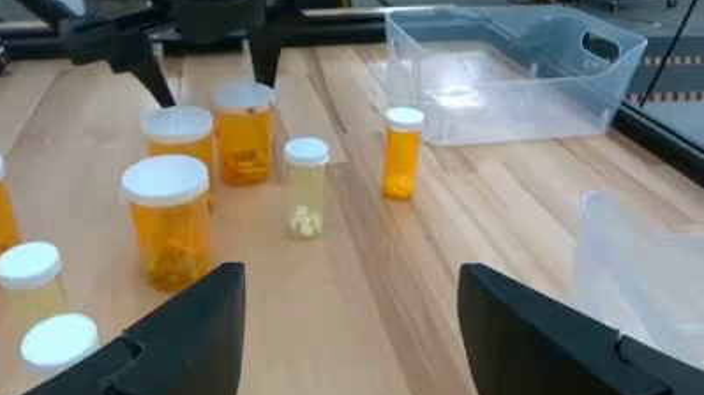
Looking at the image, how far left or right of the fingertips is the wide white cap at (29, 265)? In the left-right direction, the wide white cap at (29, 265) is displaced from the claw by 5.2 in to the left.
How much approach distance remains between the fingertips and the wide white cap at (29, 265)? The forward distance from the fingertips along the gripper's axis to the wide white cap at (29, 265) is 5.0 in.
